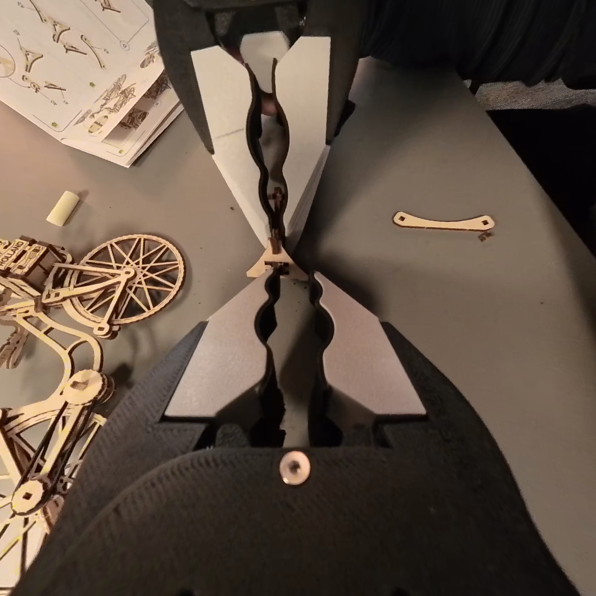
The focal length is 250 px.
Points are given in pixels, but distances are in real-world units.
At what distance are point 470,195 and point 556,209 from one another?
48 mm

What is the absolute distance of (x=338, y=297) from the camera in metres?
0.108

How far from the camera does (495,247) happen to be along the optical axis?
0.487 feet

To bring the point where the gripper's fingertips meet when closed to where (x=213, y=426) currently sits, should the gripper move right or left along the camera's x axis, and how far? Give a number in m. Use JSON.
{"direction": "left", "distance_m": 0.021}

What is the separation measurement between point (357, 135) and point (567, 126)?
214 millimetres

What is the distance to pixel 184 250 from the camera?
17.5cm

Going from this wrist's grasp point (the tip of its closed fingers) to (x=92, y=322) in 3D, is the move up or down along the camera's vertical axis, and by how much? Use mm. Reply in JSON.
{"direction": "down", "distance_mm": 29}

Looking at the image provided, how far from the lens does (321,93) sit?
116mm

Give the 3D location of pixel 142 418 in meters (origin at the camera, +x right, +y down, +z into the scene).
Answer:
(-0.039, 0.030, 0.062)

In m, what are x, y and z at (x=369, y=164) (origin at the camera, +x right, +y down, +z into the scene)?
(0.051, -0.095, 0.178)

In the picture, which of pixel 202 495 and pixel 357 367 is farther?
pixel 357 367

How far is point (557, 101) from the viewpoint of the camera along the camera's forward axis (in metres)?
0.923

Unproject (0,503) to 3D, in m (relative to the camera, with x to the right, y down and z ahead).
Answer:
(-0.123, 0.085, 0.104)

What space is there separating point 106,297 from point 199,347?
4.60 inches

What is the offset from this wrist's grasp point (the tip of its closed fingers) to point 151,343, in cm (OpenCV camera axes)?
(-9.3, 4.4, 0.5)

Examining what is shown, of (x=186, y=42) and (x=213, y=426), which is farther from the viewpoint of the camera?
(x=186, y=42)

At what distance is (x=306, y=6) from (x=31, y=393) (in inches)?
10.06

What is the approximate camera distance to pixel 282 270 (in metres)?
0.148

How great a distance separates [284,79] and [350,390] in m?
0.136

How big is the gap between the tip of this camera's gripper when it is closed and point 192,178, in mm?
121

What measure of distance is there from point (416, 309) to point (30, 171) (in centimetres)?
33.3

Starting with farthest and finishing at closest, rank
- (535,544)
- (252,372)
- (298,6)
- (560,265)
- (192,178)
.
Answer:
(192,178)
(560,265)
(298,6)
(252,372)
(535,544)

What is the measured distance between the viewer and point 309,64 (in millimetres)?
112

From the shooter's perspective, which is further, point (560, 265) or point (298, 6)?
point (560, 265)

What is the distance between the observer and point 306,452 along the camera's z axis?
2.07 inches

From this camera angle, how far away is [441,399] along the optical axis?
0.223 ft

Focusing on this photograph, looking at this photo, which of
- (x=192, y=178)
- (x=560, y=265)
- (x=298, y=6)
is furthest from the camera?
(x=192, y=178)
